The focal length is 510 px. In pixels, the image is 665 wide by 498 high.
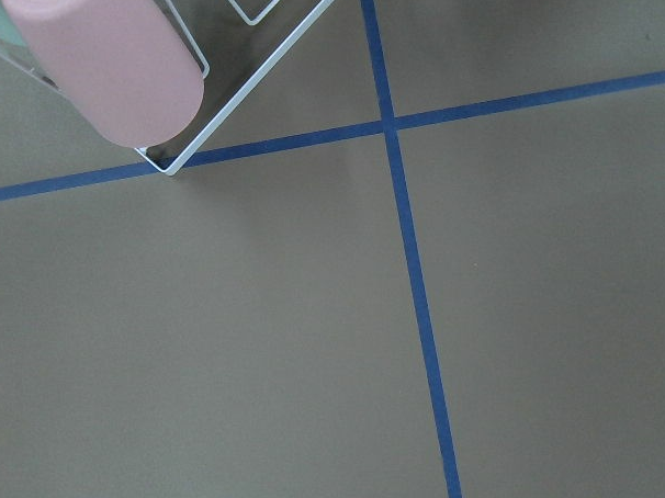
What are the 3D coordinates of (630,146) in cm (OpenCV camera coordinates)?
(22.4, -7.7, 38.2)

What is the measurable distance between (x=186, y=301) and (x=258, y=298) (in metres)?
0.055

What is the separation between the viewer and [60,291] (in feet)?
1.270

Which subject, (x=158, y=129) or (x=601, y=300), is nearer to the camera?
(x=158, y=129)

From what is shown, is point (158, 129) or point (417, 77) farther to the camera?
point (417, 77)

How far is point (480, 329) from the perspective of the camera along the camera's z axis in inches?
14.90

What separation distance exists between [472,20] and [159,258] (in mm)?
298

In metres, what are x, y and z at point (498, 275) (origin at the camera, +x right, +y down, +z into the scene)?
(0.124, 0.020, 0.380)

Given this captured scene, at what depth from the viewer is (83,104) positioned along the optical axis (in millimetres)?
285

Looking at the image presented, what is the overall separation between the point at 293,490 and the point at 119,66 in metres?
0.306

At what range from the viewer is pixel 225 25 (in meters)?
0.392

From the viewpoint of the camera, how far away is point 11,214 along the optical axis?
39.1 centimetres

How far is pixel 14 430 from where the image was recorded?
38.3 centimetres

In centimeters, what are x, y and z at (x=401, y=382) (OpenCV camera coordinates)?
(5.1, 9.9, 37.8)

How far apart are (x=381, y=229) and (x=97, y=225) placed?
0.215m

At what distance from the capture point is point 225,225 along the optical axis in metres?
0.387

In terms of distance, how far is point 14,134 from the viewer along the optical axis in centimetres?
39.4

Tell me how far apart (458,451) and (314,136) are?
10.18 inches

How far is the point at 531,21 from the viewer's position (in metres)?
0.388

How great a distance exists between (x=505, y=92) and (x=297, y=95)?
0.515 feet
